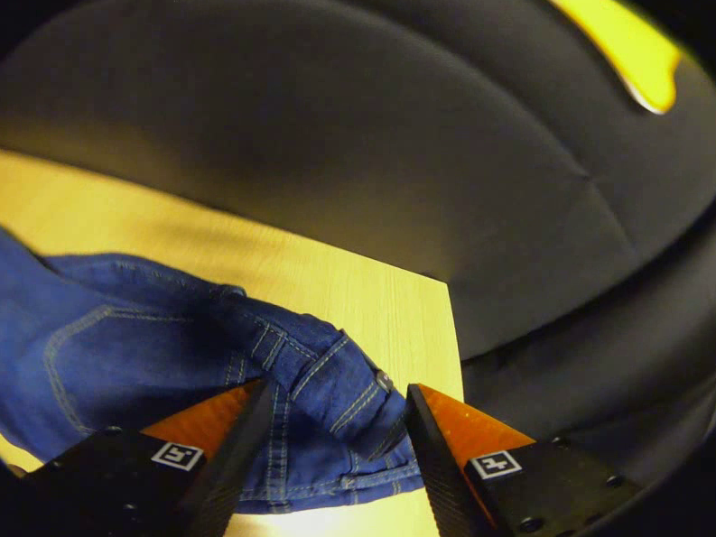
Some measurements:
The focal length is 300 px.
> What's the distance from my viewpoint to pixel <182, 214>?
Pixel <182, 214> sits about 249 mm away.
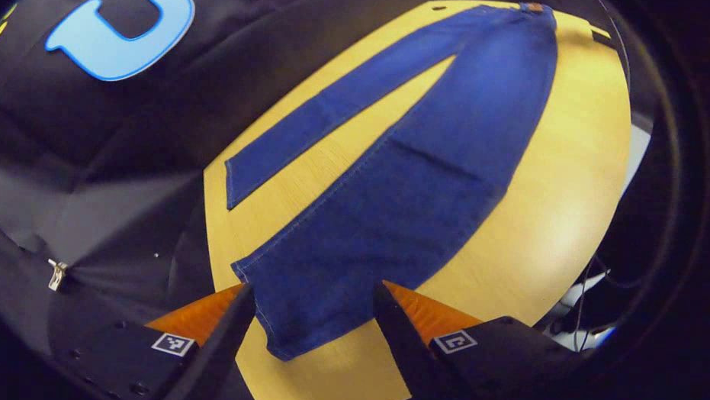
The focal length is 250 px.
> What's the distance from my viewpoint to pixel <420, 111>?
Pixel <420, 111> sits about 330 mm away.
